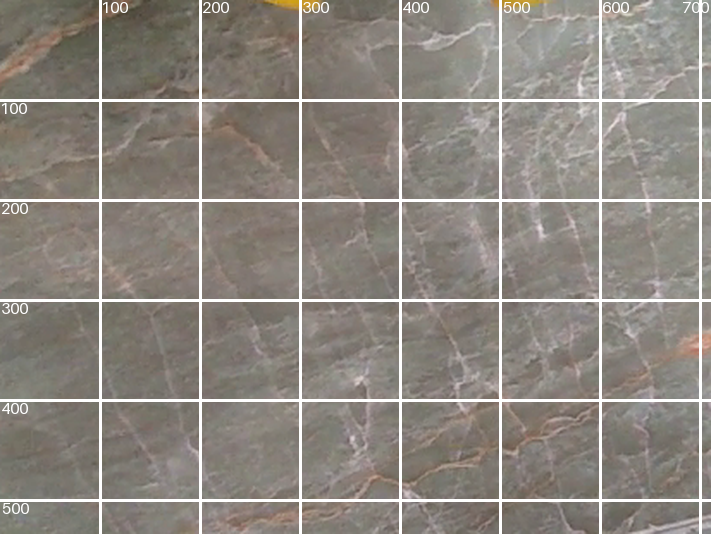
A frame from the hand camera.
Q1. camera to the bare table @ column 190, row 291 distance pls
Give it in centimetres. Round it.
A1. 12

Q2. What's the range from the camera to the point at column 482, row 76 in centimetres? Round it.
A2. 13

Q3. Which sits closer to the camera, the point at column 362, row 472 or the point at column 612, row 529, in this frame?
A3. point at column 362, row 472

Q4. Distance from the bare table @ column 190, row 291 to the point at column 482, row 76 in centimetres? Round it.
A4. 7

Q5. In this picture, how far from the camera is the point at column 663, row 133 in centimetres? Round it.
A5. 14

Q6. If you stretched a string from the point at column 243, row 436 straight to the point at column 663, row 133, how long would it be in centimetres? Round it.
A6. 11

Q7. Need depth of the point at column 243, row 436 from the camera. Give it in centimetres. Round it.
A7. 13

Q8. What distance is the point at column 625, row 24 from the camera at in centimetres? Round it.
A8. 13

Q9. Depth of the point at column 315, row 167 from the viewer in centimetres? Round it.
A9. 12

